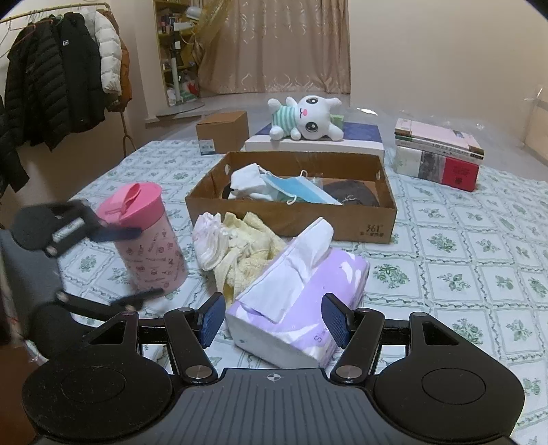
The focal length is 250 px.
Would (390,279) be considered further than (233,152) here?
No

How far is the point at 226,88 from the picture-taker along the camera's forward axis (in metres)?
2.076

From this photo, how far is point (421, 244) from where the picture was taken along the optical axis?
1.184ft

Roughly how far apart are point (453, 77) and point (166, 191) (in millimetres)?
1514

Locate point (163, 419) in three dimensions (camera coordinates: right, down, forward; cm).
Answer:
(-2.1, 3.6, 3.7)

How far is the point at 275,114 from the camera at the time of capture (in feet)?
1.993

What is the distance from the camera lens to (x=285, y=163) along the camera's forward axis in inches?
21.74

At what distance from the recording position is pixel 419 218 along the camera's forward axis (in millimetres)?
415

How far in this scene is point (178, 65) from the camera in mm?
1608

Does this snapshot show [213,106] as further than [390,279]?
Yes

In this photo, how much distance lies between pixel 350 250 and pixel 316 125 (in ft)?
1.161

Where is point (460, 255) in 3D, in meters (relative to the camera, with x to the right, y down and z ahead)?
(0.300, 0.030, 0.331)

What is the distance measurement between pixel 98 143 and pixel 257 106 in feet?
3.530

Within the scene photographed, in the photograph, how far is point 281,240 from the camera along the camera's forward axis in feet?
1.278

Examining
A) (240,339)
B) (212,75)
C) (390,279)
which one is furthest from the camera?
(212,75)

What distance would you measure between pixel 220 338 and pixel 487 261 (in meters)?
0.420

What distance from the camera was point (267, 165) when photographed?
1.846 feet

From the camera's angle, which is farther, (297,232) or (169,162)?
(169,162)

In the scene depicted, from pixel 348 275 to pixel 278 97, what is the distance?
6.167ft

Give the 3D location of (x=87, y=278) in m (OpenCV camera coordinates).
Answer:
(-0.321, 0.071, 0.354)

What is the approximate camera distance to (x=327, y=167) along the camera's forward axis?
21.01 inches

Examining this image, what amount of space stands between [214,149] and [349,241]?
533 millimetres

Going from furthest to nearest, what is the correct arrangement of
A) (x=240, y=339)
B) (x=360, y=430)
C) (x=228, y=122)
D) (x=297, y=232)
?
(x=228, y=122) → (x=297, y=232) → (x=240, y=339) → (x=360, y=430)
